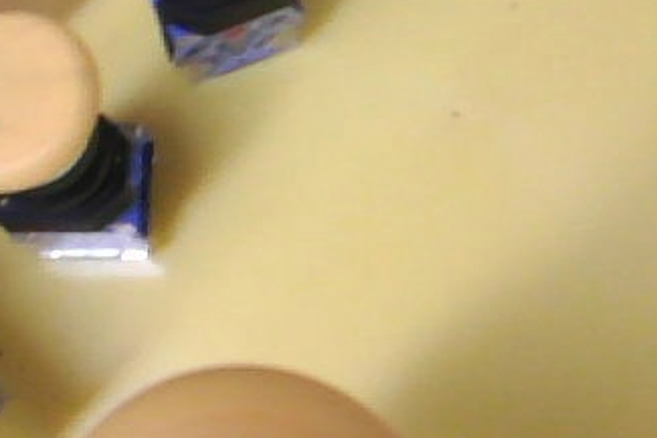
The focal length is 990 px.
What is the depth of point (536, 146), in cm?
26.3
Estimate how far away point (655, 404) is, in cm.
24.5
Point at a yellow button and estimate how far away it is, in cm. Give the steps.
Position in the image: (9, 97)
Edges: (9, 13), (9, 190)
Span in pixels = 190 - 13 = 177 px
Actual span ~ 3.8 cm
Depth = focal length * actual span / span in pixels = 990 * 3.8 / 177 = 21.3 cm
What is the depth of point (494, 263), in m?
0.259
